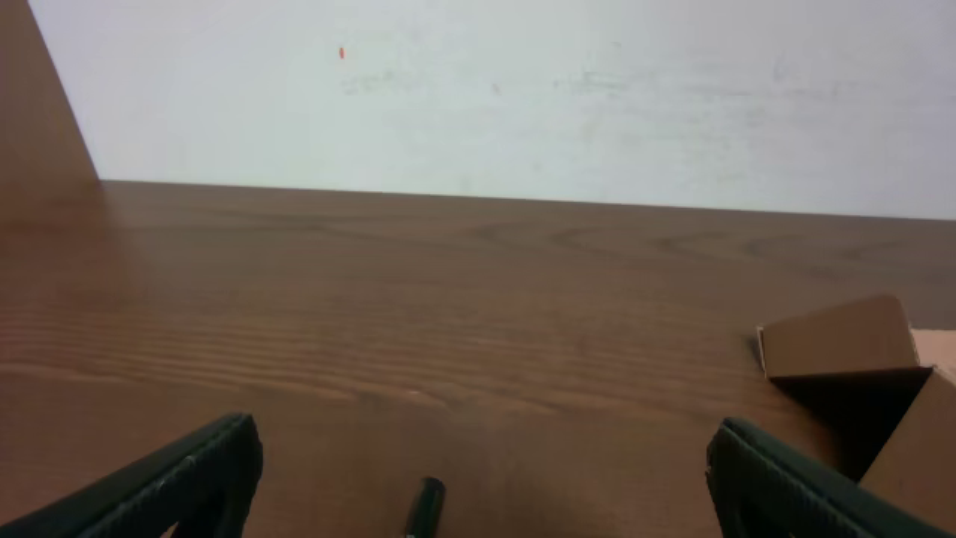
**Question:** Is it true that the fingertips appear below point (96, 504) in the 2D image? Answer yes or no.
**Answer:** No.

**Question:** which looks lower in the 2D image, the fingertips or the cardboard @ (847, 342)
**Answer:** The fingertips.

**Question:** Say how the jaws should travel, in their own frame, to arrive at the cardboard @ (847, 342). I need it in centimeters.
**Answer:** Right: 21.4cm, down: 9.0cm and forward: 16.4cm.

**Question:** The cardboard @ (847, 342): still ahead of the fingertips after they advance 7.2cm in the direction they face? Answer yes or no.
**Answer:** Yes.

